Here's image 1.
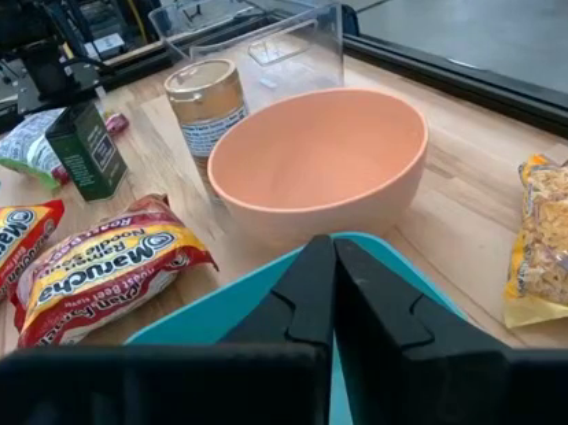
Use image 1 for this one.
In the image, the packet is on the left.
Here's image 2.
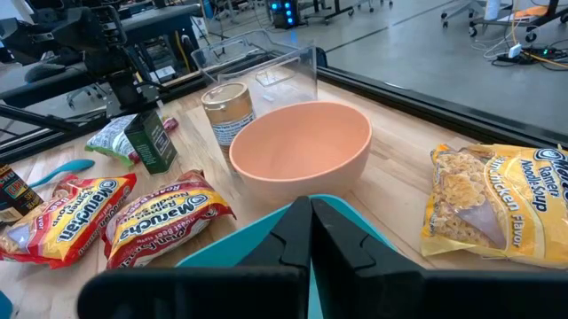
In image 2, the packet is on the left.
